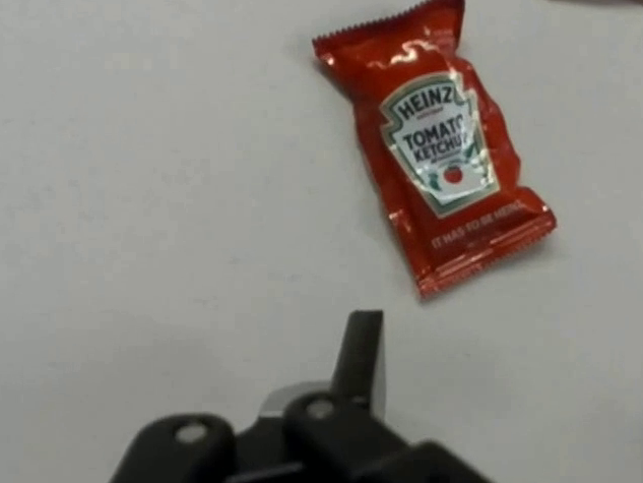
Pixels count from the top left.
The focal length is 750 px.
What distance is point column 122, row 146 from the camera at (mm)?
approx. 190 mm
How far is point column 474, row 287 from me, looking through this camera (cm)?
approx. 19.0 cm
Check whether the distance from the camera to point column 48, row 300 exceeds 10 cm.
yes
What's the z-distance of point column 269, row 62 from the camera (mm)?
approx. 190 mm
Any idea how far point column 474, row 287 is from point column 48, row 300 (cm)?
approx. 10.4 cm
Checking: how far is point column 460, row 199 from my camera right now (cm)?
approx. 18.3 cm
